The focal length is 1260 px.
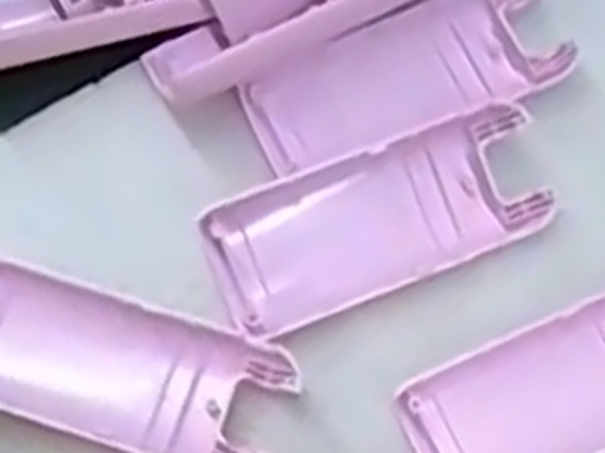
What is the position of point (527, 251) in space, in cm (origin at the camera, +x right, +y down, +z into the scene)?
(6.9, 0.8, 38.7)

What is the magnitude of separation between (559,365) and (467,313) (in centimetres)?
3.1

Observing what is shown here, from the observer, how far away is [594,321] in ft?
1.228

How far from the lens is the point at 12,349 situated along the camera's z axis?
1.248ft

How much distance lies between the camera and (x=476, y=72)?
1.355 feet

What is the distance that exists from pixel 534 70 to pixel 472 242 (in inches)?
2.40

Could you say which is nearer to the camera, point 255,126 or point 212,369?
point 212,369

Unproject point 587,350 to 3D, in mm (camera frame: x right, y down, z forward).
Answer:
(85, 37, 372)

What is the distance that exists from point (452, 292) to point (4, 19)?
0.179 metres

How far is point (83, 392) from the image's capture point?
376 mm

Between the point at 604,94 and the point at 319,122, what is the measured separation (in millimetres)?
93

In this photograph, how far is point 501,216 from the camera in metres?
0.389

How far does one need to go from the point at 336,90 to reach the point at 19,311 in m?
0.124

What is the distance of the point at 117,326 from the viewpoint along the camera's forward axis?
37.9 cm

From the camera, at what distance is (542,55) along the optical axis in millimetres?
404

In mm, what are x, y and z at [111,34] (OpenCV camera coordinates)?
(-61, -61, 410)

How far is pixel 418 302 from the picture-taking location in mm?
380

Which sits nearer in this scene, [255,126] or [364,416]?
[364,416]

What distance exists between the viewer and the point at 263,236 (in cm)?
38.2

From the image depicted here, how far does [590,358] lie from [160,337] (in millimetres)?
128
